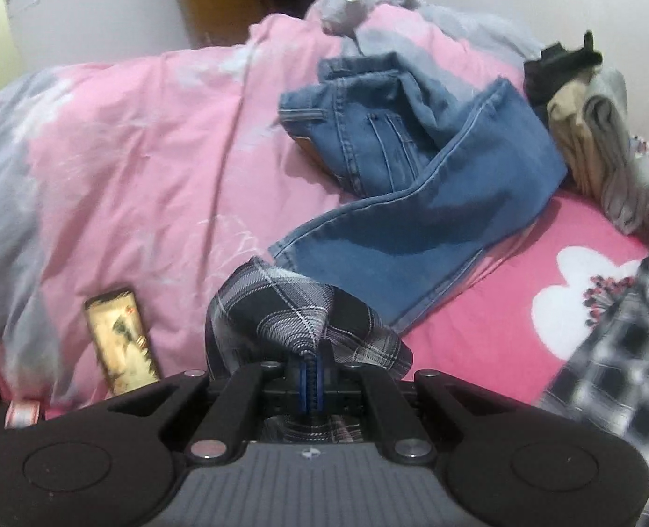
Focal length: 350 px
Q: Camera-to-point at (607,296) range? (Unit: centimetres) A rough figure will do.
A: 30 centimeters
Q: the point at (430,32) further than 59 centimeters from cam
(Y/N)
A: N
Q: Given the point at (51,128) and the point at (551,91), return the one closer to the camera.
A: the point at (51,128)
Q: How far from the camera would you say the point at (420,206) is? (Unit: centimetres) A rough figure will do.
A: 32 centimeters
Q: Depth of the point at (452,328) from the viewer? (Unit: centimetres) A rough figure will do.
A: 34 centimeters
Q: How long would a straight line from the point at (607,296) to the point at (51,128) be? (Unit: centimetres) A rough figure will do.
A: 70 centimeters
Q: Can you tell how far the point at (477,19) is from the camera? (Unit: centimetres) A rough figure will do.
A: 51 centimeters
